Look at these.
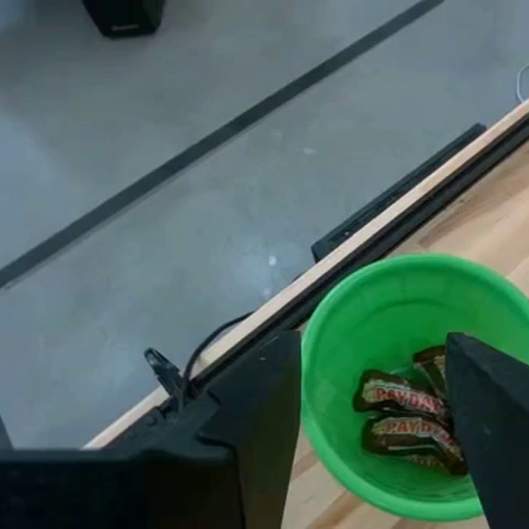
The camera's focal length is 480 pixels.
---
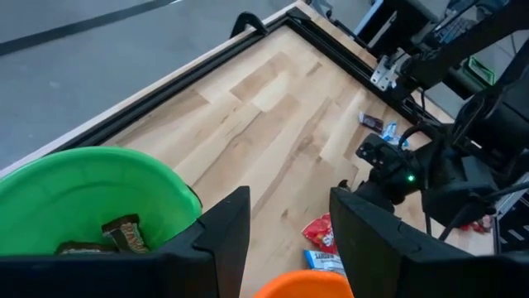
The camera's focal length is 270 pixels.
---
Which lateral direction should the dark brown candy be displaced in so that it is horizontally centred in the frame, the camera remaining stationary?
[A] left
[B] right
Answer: B
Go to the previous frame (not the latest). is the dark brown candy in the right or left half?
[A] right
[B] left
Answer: A
